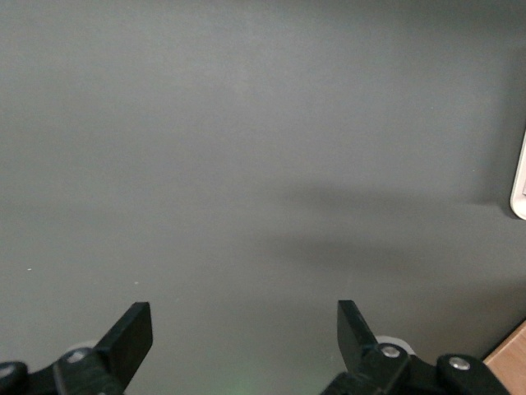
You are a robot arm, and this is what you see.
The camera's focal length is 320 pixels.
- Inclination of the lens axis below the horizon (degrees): 74°
